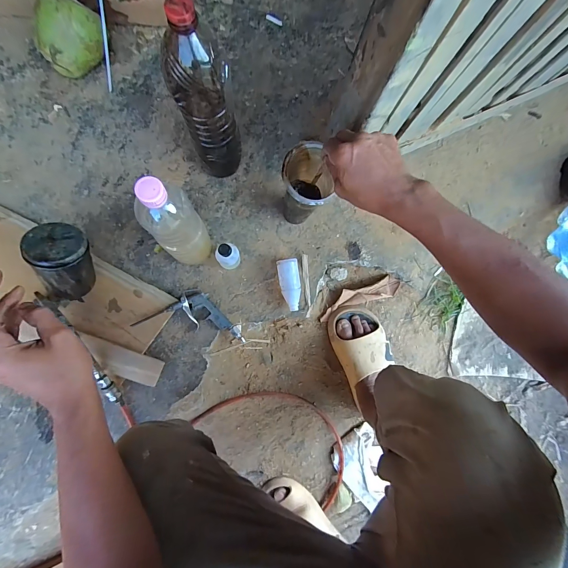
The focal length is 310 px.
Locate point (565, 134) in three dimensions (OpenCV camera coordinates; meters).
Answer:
(0.669, -0.355, 0.726)

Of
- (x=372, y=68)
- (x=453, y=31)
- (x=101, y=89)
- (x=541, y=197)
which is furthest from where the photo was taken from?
(x=541, y=197)

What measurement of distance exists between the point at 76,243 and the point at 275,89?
50.2 centimetres

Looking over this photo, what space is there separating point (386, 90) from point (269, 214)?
328mm

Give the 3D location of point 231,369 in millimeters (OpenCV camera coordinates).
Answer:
(-108, 177, 635)

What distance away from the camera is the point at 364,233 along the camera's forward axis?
0.646 m

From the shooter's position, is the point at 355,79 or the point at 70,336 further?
the point at 355,79

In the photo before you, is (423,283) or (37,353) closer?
(37,353)

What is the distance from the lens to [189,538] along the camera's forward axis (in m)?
0.343

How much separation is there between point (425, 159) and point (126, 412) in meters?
0.798

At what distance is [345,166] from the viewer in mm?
362

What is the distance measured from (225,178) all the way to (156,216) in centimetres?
27.0

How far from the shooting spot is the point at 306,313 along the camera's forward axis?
634mm

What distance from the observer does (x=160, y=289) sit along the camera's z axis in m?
0.586

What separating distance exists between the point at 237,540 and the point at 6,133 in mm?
789

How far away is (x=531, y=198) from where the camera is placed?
2.446ft

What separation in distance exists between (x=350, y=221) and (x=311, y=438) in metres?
0.486

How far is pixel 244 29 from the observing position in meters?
0.657

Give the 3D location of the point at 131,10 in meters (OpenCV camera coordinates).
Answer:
(-0.305, -0.547, 0.613)

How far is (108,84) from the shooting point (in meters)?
0.612

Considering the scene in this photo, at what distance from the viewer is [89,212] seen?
593 mm

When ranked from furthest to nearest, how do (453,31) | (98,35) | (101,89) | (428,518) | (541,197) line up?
(541,197)
(101,89)
(98,35)
(453,31)
(428,518)

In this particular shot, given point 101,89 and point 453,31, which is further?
point 101,89
